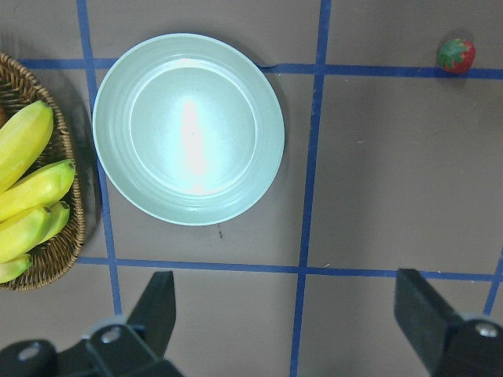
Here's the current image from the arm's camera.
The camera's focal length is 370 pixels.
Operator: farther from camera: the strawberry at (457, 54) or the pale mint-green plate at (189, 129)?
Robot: The pale mint-green plate
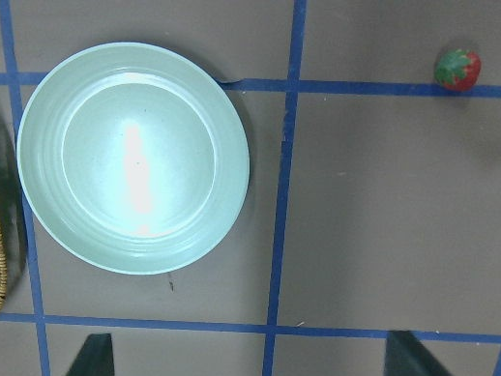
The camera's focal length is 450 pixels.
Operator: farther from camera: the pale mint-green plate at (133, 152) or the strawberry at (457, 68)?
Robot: The pale mint-green plate
